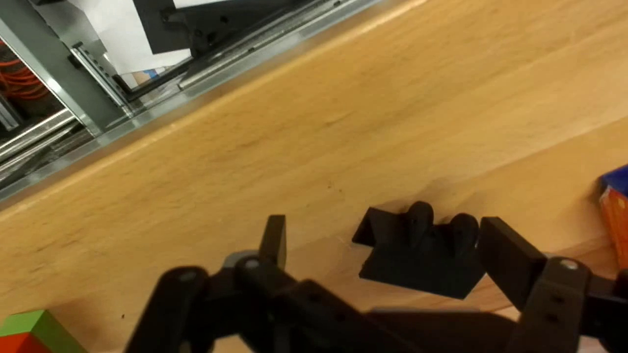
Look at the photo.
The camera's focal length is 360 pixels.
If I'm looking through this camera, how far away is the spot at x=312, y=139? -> Depth: 20.7 centimetres.
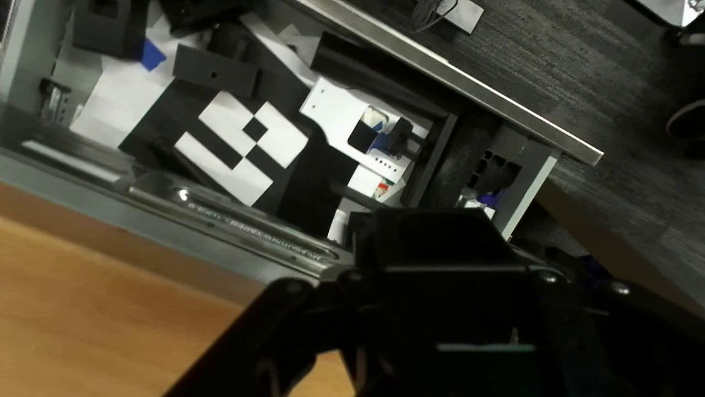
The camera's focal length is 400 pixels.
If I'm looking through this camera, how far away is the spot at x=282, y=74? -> Depth: 42.0 centimetres.
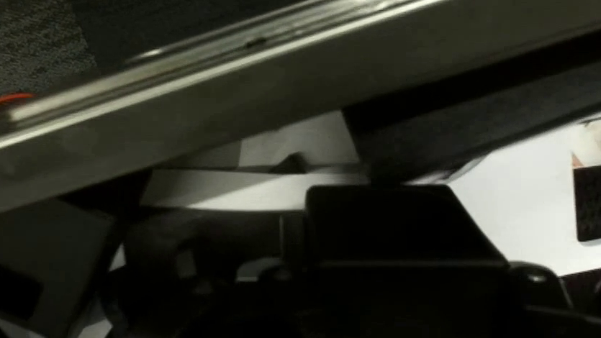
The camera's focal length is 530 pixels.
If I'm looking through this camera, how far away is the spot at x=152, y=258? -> Depth: 20.1 centimetres.
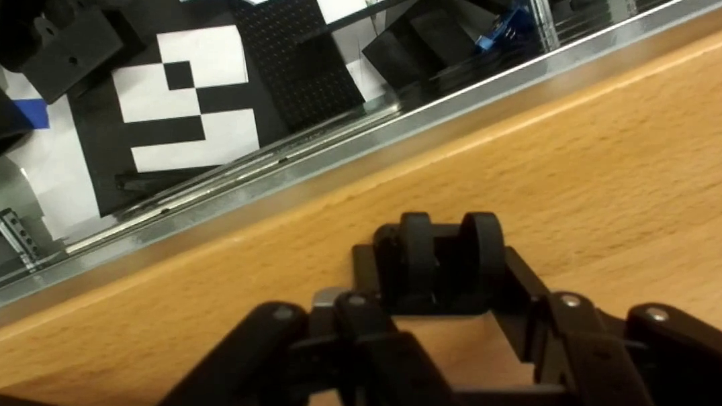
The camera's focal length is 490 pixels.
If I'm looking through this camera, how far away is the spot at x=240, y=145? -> Depth: 38.8 centimetres.
